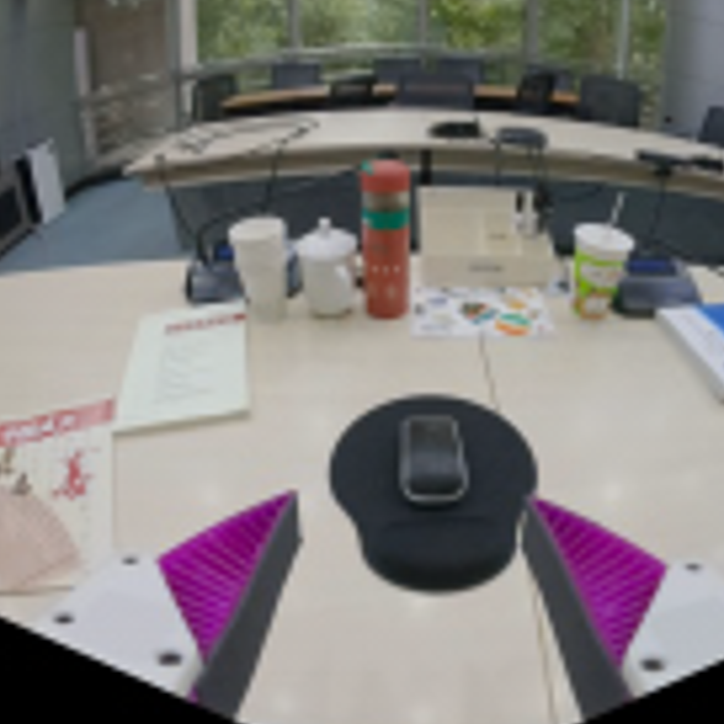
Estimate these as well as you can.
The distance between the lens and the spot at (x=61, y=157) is 3.89 metres.
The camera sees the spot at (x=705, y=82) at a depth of 2.60 metres.
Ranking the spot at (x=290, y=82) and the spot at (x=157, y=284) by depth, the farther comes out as the spot at (x=290, y=82).
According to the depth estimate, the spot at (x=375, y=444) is 0.49 metres from the camera.
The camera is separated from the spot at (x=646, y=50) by 3.76 metres.
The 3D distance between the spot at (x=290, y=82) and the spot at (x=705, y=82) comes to 3.86 metres.
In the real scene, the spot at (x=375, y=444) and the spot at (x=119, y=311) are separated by 0.54 metres, point to point.
